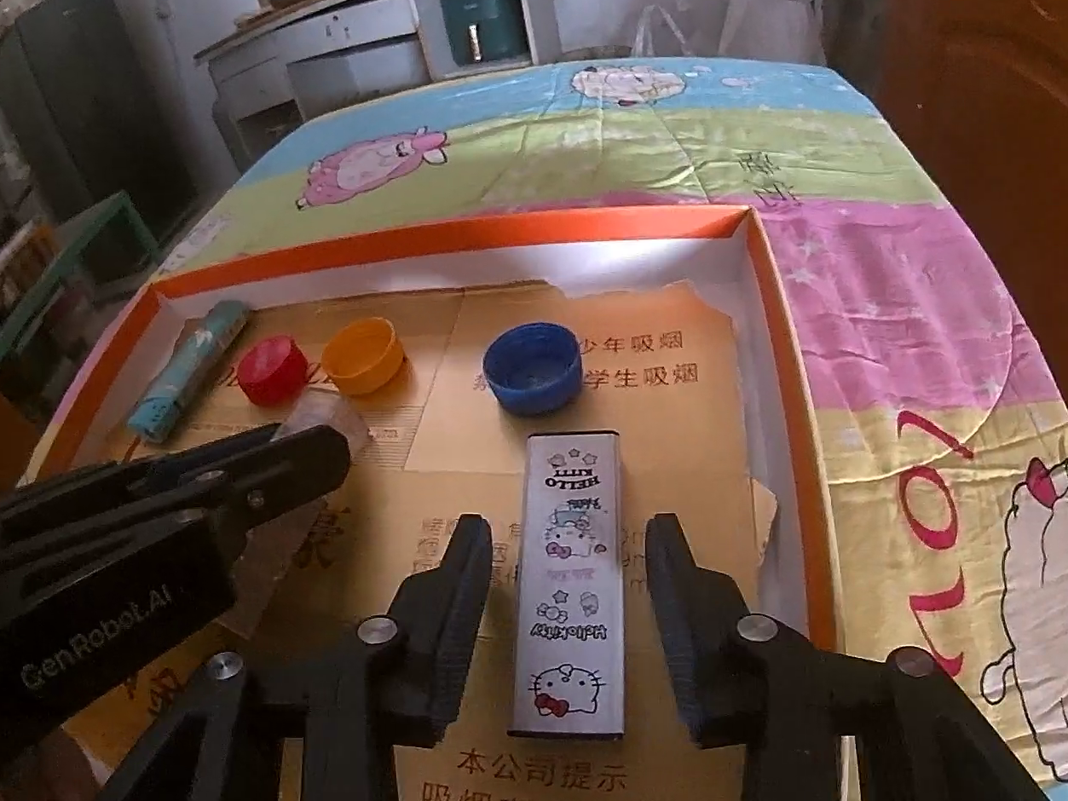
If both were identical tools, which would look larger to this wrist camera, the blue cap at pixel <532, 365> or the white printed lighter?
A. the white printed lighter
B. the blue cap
A

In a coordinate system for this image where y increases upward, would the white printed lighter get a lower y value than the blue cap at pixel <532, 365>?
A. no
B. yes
B

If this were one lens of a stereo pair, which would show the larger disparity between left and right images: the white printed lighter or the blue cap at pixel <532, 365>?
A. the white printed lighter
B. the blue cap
A

